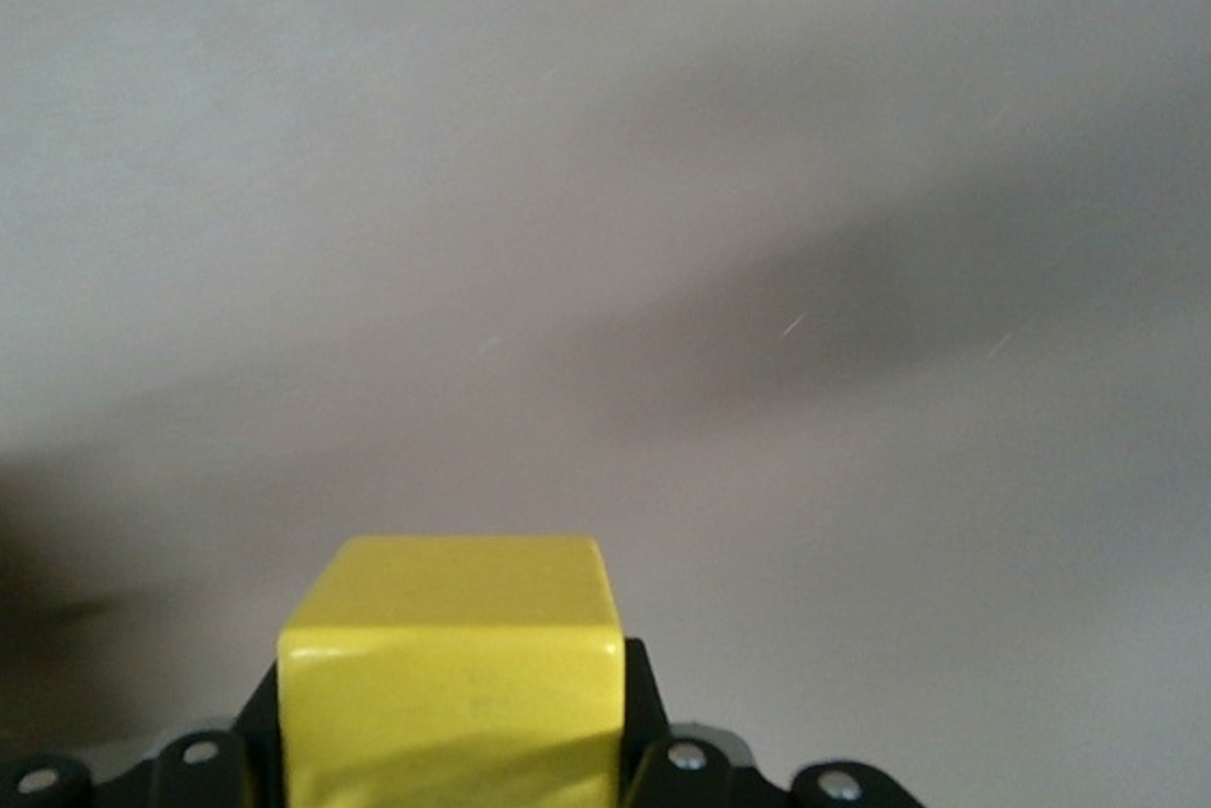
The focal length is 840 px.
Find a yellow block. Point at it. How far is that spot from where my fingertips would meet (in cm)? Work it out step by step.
Where the fingertips would meet: pixel (472, 684), depth ≈ 16.4 cm
Yellow block: pixel (451, 666), depth ≈ 11.8 cm
Forward = object depth - fingertip depth = 11.8 - 16.4 = -4.6 cm
Right of the fingertips ≈ 0.0 cm
Down from the fingertips ≈ -1.9 cm
Total distance = sqrt(forward^2 + right^2 + down^2) = sqrt((-4.6)^2 + 0.0^2 + (-1.9)^2) = 5.0 cm
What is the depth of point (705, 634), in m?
0.421
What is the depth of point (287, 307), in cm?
36.9
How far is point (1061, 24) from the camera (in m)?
0.306
